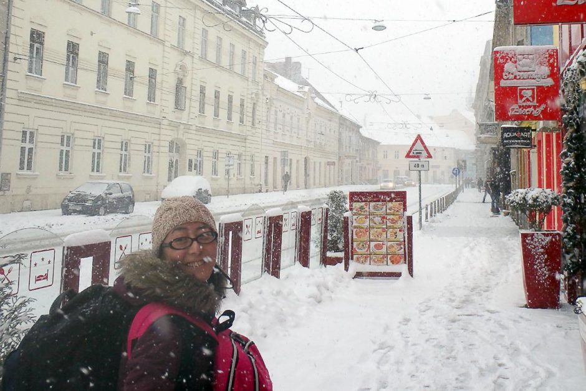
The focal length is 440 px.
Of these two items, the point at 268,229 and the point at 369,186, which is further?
the point at 369,186

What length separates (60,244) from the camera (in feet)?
10.0

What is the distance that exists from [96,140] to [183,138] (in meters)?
6.60

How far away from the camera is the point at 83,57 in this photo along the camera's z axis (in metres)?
19.2

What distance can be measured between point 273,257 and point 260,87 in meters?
30.4

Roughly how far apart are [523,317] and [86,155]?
19052 millimetres

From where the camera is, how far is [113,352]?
4.10 ft

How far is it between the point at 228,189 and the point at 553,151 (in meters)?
23.3

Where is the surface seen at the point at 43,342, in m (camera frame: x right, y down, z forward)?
(-0.68, 0.40, 1.19)

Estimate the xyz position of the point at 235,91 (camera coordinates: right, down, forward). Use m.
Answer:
(-4.19, -7.51, 31.73)

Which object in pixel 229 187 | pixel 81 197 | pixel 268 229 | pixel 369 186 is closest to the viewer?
pixel 268 229

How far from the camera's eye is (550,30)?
9102 mm

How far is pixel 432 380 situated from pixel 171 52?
2521 centimetres

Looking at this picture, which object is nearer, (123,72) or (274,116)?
(123,72)

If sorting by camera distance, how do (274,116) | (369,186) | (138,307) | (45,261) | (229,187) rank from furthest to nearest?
1. (369,186)
2. (274,116)
3. (229,187)
4. (45,261)
5. (138,307)

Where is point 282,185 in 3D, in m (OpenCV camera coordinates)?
(-0.93, -0.90, 39.44)

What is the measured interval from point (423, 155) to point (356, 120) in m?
50.3

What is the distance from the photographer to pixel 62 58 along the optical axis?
59.1 ft

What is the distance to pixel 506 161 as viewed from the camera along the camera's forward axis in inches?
805

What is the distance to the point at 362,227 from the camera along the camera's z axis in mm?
7395

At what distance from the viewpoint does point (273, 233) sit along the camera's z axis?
6.27 m

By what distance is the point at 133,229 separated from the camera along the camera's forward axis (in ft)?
13.1

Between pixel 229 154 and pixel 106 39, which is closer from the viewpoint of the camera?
pixel 106 39
